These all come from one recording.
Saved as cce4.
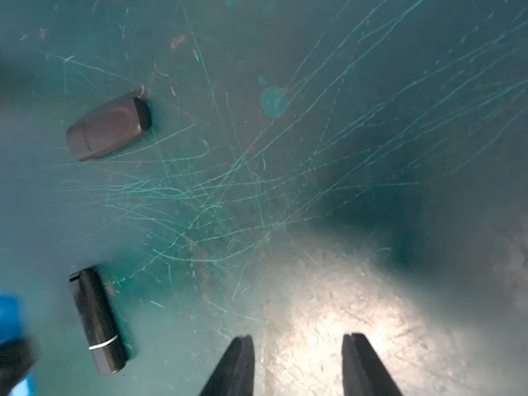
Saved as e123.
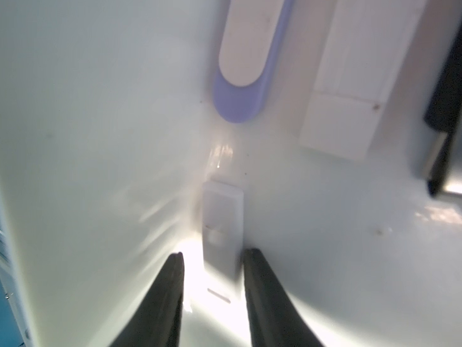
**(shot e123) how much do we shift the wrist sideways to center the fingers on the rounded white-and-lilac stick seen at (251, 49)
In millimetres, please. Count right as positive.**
13

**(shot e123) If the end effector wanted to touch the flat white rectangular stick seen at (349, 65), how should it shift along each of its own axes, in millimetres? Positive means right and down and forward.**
(39, -81, 2)

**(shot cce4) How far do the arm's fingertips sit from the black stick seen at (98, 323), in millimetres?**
137

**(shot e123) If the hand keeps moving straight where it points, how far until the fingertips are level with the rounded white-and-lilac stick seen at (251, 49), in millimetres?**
13

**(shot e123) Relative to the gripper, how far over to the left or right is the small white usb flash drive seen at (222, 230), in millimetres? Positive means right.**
5

